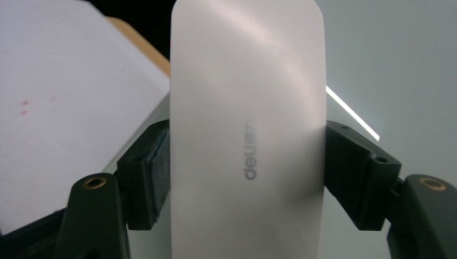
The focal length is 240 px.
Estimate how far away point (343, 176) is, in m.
0.082
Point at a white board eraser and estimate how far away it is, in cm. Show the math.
Position in the image: (248, 94)
Edges: (170, 129), (323, 129)
Size in the image = 323 - 170 = 153 px
Real size ≈ 5.9 cm
Distance = focal length · real size / size in the image = 240 · 5.9 / 153 = 9.3 cm
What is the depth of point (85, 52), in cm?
30.9
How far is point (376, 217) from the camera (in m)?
0.072
